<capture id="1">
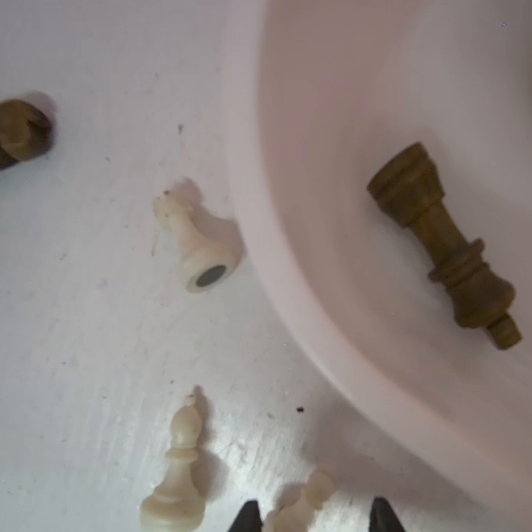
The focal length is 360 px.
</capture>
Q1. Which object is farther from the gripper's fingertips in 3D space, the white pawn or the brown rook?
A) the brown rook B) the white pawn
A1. A) the brown rook

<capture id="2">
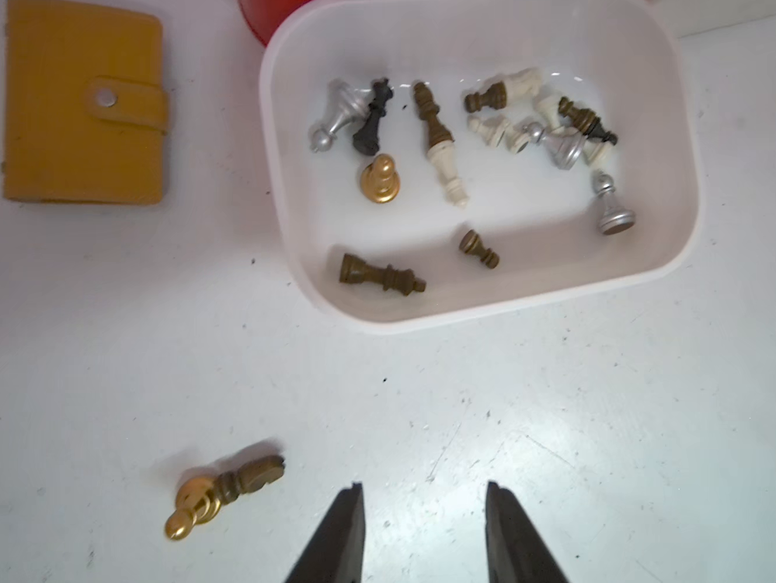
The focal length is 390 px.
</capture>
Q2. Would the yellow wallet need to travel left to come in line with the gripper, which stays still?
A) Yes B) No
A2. B) No

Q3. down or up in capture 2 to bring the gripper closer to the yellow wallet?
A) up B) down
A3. A) up

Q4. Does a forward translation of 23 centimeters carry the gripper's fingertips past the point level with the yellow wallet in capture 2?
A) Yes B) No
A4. A) Yes

